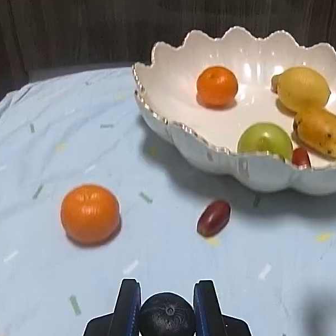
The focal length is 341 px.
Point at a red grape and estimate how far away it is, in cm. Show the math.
Position in the image: (213, 217)
Edge pixels: (202, 235), (227, 201)
Apparent size = √((227 - 202)² + (235 - 201)²) = 42 px
Physical size ≈ 3.4 cm
Depth = focal length · physical size / apparent size = 341 · 3.4 / 42 = 27.6 cm
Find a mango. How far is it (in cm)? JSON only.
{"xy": [329, 134], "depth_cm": 29.2}
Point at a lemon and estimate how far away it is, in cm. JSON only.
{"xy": [304, 89], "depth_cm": 33.1}
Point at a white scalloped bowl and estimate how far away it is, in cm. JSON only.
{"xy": [171, 60], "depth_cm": 36.9}
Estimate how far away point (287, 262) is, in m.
0.239
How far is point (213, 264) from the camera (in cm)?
24.3
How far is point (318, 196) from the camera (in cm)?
28.2
